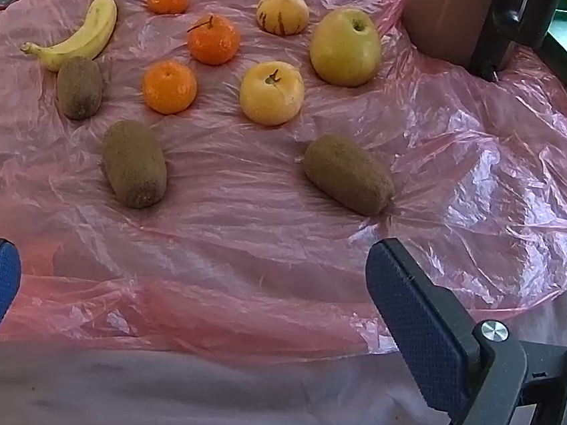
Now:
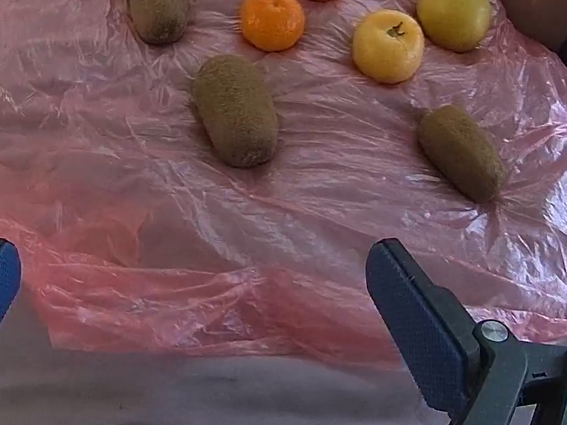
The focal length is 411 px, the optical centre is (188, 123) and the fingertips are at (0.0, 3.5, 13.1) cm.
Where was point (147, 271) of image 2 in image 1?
[45, 278]
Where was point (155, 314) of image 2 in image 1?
[48, 309]
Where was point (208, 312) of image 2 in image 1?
[91, 309]
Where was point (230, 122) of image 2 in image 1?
[121, 173]
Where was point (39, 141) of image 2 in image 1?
out of view
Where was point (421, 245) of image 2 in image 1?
[296, 256]
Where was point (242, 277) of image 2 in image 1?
[122, 284]
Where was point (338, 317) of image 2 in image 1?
[206, 317]
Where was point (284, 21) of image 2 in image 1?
[175, 87]
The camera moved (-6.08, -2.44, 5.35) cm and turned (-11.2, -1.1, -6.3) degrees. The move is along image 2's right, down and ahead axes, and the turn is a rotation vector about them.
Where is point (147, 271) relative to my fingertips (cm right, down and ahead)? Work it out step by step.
Same point in image 1: (45, 278)
Lens distortion: too large to triangulate
Depth ≈ 16.1 cm
Right of the camera ≈ -1.7 cm
Down from the camera ≈ 6.1 cm
Offset = (right, down, depth) - fingertips = (-1.7, 6.1, 16.1) - (0.0, 3.5, 13.1) = (-1.7, 2.6, 3.0) cm
Would the fingertips close on that exact spot? no
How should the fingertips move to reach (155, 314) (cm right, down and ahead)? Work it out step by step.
Same point in image 1: (48, 309)
Lens distortion: too large to triangulate
Depth ≈ 14.7 cm
Right of the camera ≈ -1.3 cm
Down from the camera ≈ 7.4 cm
Offset = (right, down, depth) - fingertips = (-1.3, 7.4, 14.7) - (0.0, 3.5, 13.1) = (-1.3, 3.9, 1.6) cm
Would the fingertips close on that exact spot? no
